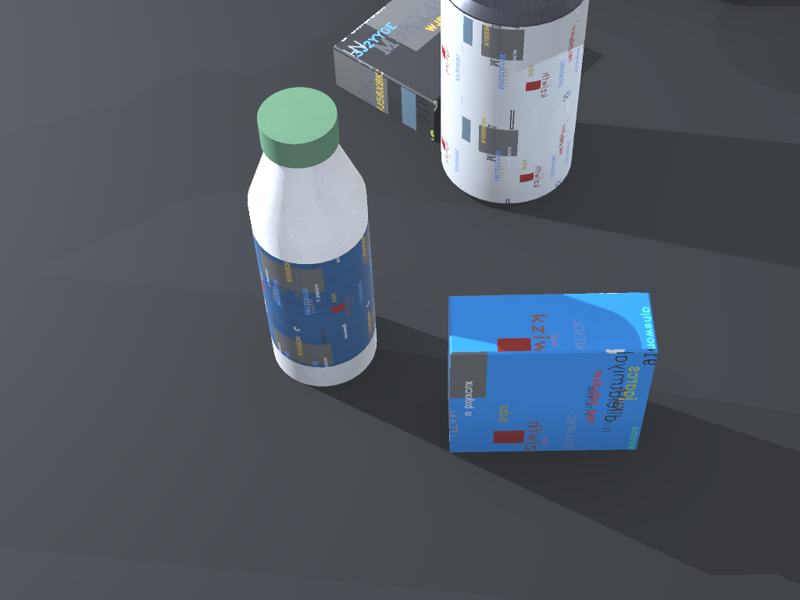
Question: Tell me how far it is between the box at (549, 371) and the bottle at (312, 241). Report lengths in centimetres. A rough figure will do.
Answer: 11 cm.

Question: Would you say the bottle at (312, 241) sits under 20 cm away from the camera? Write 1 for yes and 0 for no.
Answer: 0

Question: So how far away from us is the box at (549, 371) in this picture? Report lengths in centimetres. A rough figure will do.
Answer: 52 cm.

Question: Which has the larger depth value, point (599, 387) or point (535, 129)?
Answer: Point (535, 129).

